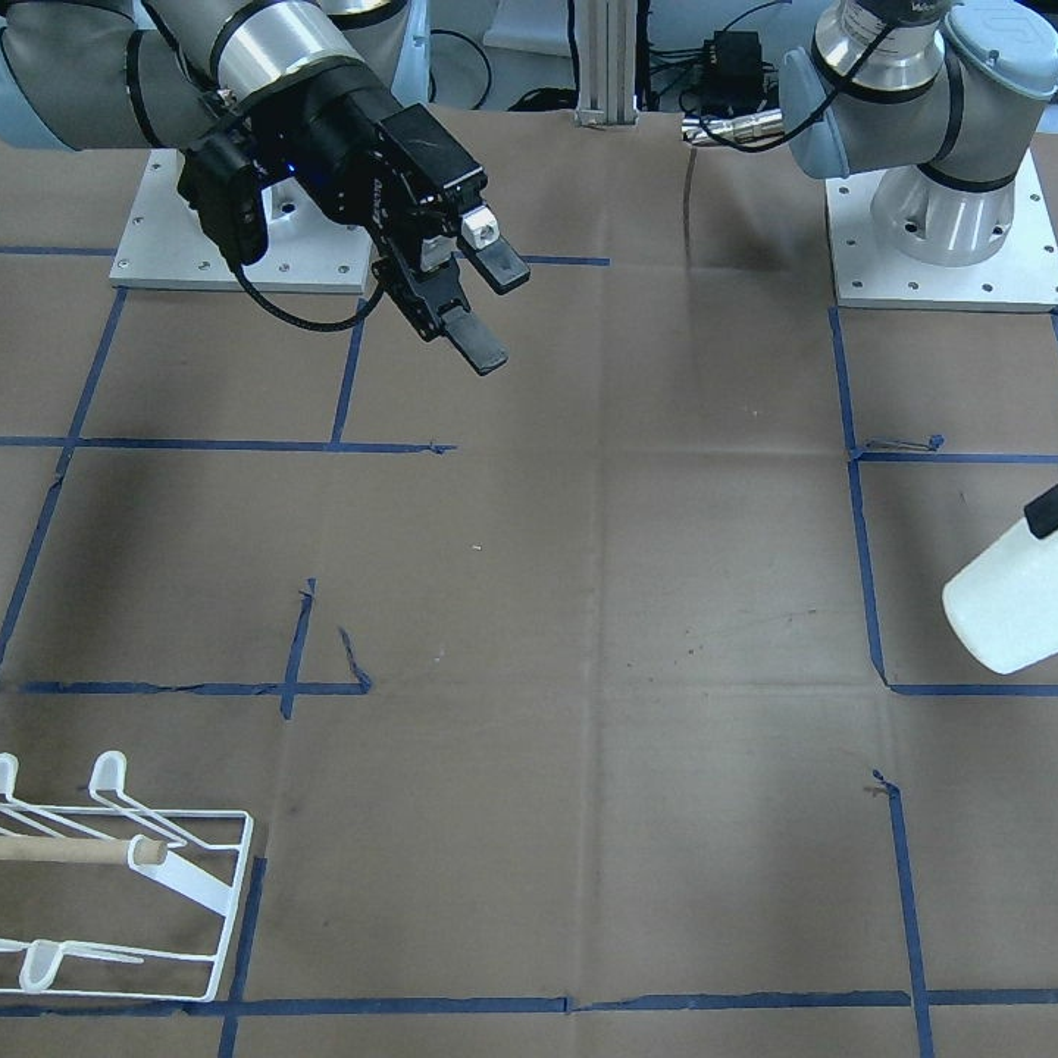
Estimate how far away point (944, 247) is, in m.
1.08
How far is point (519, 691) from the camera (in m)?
0.85
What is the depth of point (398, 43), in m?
0.92
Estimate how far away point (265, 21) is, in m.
0.57
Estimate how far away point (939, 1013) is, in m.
0.74
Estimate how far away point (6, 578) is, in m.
0.88
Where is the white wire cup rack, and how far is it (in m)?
(168, 927), 0.745 m
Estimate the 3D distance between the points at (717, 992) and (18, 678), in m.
0.61
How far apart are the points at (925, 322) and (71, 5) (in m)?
0.78
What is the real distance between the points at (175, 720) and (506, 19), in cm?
201.8
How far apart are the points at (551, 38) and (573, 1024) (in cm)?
214.8
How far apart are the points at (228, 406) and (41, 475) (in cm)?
17.1
